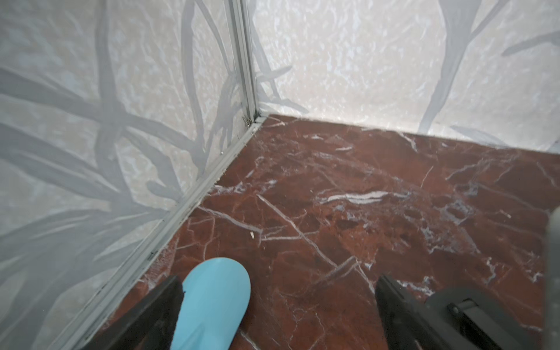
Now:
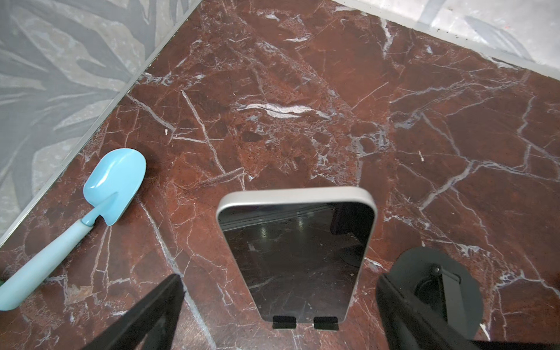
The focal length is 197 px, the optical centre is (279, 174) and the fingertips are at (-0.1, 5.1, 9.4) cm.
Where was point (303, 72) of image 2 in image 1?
[363, 167]
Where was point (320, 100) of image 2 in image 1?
[390, 185]
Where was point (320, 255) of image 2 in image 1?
out of view
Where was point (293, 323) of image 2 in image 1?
out of view
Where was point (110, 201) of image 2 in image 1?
[196, 339]
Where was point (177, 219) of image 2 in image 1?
[301, 344]
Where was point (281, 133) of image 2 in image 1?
[373, 216]
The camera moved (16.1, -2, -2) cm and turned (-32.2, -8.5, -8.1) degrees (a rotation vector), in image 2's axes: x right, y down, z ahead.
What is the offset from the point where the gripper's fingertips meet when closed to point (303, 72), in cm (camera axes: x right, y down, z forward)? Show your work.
Match in image 1: (363, 167)
Lens distortion: small
Corrected for the turn = (363, 167) rotated by (32.2, 8.5, 8.1) degrees = (432, 53)
Parallax in x = 432 − 303 = 129 px
Pixels from centre = 432 − 279 = 153 px
Depth = (focal length × move right − pixels from centre × move ahead) / parallax = (197 × 16.1 − 153 × (-2)) / 129 = (3171.7 − (-306)) / 129 = 3477.7 / 129 = 27.0 cm
Right of the camera ≈ 3.3 cm
Down from the camera ≈ -13.1 cm
Offset = (right, down, depth) − fingertips = (3.3, -13.1, 27.0) − (-0.1, 5.1, 9.4) = (3.4, -18.2, 17.6) cm
Between the fingers? no
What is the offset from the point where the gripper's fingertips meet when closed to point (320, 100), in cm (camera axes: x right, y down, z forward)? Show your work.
Match in image 1: (390, 185)
Lens distortion: small
Corrected for the turn = (390, 185) rotated by (32.2, 8.5, 8.1) degrees = (456, 83)
Parallax in x = 456 − 320 = 136 px
Pixels from centre = 456 − 279 = 177 px
Depth = (focal length × move right − pixels from centre × move ahead) / parallax = (197 × 16.1 − 177 × (-2)) / 136 = (3171.7 − (-354)) / 136 = 3525.7 / 136 = 25.9 cm
Right of the camera ≈ 5.5 cm
Down from the camera ≈ -9.1 cm
Offset = (right, down, depth) − fingertips = (5.5, -9.1, 25.9) − (-0.1, 5.1, 9.4) = (5.6, -14.2, 16.5) cm
Between the fingers? no
